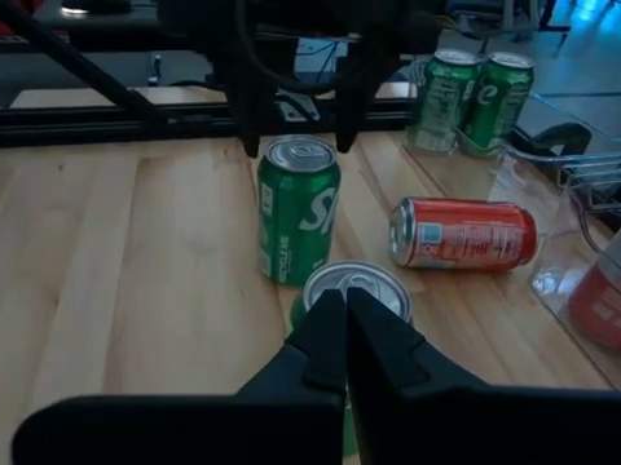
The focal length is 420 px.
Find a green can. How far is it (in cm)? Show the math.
Position in the image: (506, 79)
Edge pixels: (475, 98), (519, 112)
Apparent size = √((519 - 475)² + (112 - 98)²) = 46 px
True size ≈ 5.9 cm
Depth = focal length · true size / apparent size = 420 · 5.9 / 46 = 53.9 cm
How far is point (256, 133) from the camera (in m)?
0.278
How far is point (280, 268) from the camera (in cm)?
36.0
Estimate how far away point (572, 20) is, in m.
4.435
